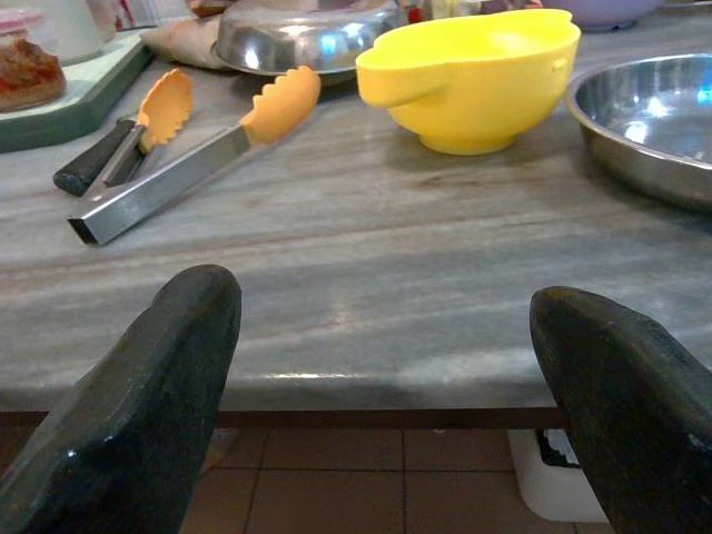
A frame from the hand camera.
Taking depth into account, what's the distance between the yellow bowl near 473,79 and point 181,43?
(A) 374 mm
(B) 231 mm
(C) 603 mm
(D) 143 mm

A

Taking depth into account, what's the distance between point 137,356 and point 144,273?
(A) 208 mm
(B) 309 mm
(C) 140 mm
(D) 459 mm

C

Taking depth into account, what's the distance between point 318,246 and point 632,217?
(A) 70 mm
(B) 131 mm

B

Taking depth into account, what's the distance between point 160,132 and point 638,491?
(A) 148 mm
(B) 302 mm

B

What's the camera's distance to point 137,356?
(A) 126 mm
(B) 64 mm
(C) 32 mm

B

Which is more close to camera, the yellow bowl near 473,79 or point 181,43?
(A) the yellow bowl near 473,79
(B) point 181,43

A

Hey, which is nearer the camera, point 160,132 or point 144,273?
(A) point 160,132
(B) point 144,273

B

closest to cam between point 318,246 and point 638,491?
(A) point 638,491
(B) point 318,246

A

